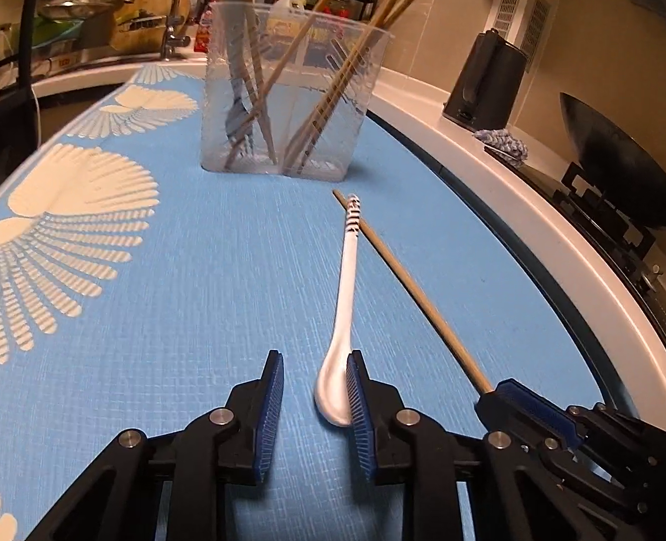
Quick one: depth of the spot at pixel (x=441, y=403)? 13.5 cm.
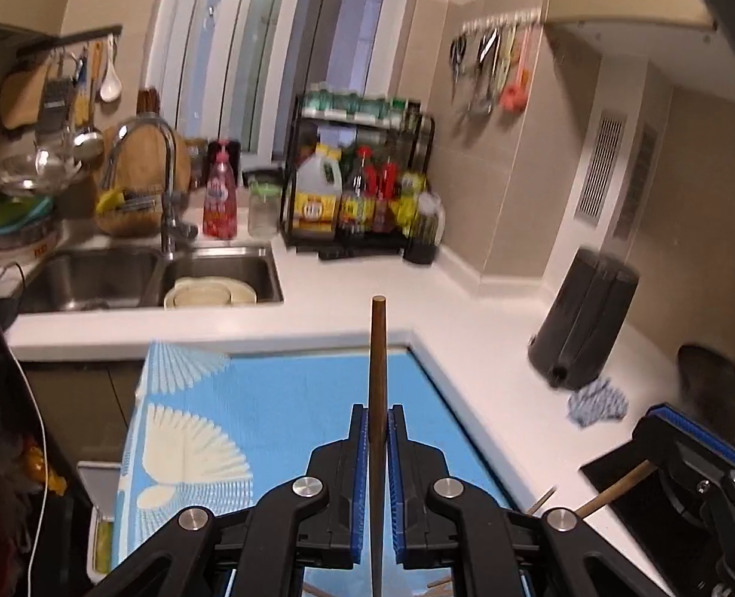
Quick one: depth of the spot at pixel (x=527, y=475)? 41.0 cm.
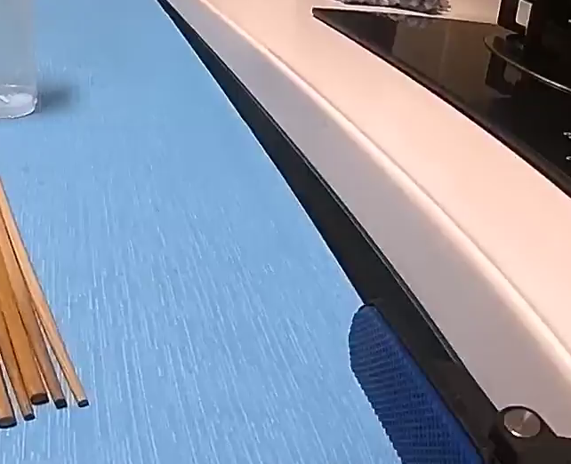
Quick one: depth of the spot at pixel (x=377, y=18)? 51.7 cm.
